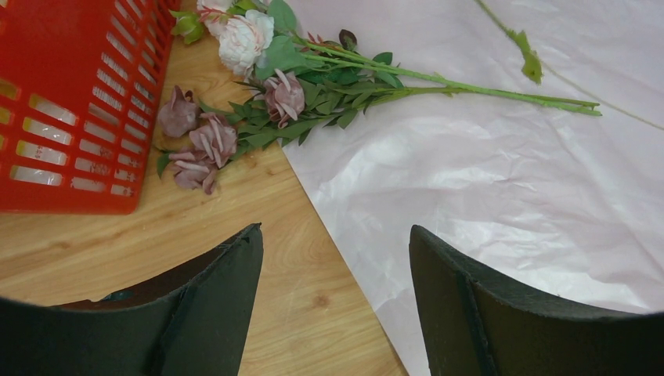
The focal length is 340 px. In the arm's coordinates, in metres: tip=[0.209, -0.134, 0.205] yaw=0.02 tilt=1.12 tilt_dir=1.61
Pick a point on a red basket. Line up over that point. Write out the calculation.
Red basket: at (86, 47)
Where the gripper would land: (341, 251)
Gap right in the image ≈ -0.185 m
Gap up in the image ≈ 0.138 m
Image right, in the arm's axes = (cos(yaw), sin(yaw)) = (cos(0.02), sin(0.02)) = (1.000, 0.020)
Image up, in the arm's axes = (-sin(yaw), cos(yaw)) = (-0.020, 1.000)
Move = gap right × image right + gap up × image up = -0.185 × (1.000, 0.020) + 0.138 × (-0.020, 1.000) = (-0.188, 0.134) m
Target = tip + move = (0.209, -0.134) + (-0.188, 0.134) = (0.021, 0.000) m
Length of the move = √((-0.188)² + 0.134²) = 0.231 m
Lined up before moving (within 0.02 m)? 0.231 ≥ 0.02, so no
